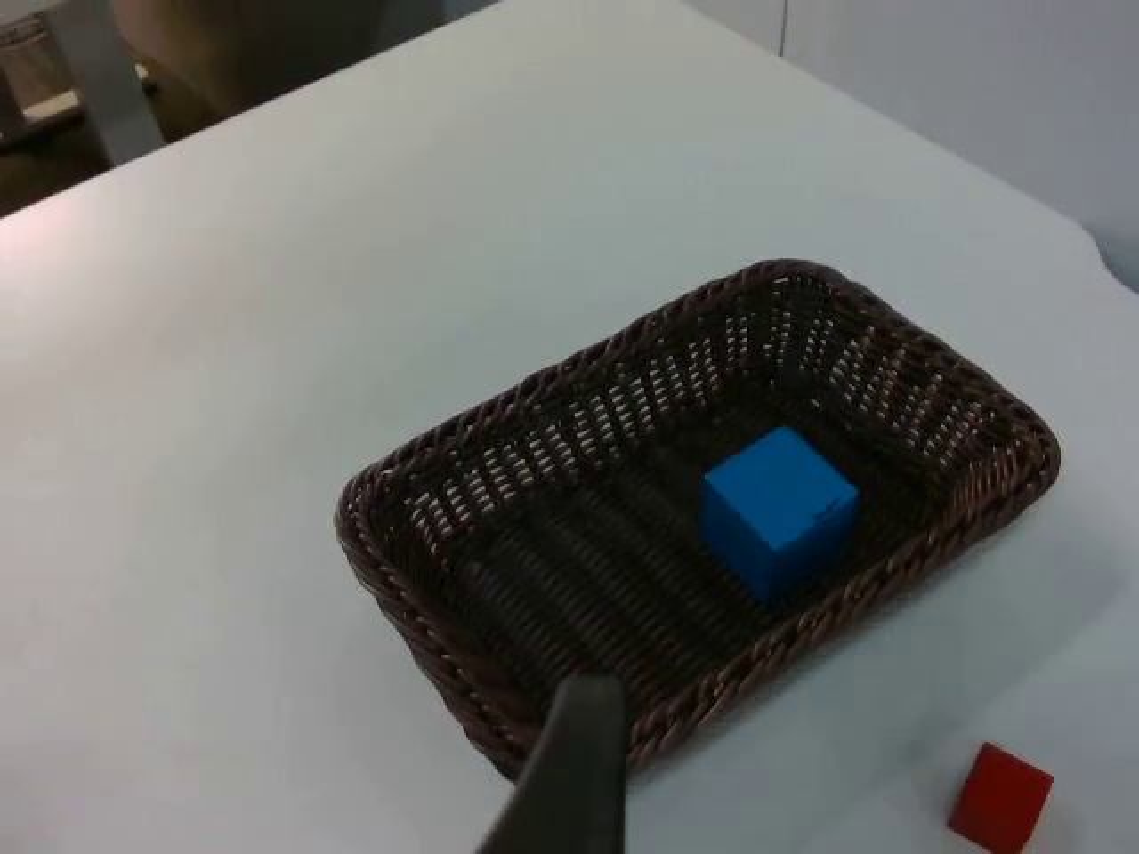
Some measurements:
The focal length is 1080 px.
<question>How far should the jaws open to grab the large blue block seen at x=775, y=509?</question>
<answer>2.7 inches</answer>
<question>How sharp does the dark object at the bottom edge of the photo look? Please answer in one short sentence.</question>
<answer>It looks blurry and out of focus.</answer>
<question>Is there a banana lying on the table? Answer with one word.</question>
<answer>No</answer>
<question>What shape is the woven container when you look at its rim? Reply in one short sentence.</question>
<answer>Its rim is a rectangle with rounded corners.</answer>
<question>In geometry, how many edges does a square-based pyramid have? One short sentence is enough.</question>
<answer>A square-based pyramid has eight edges.</answer>
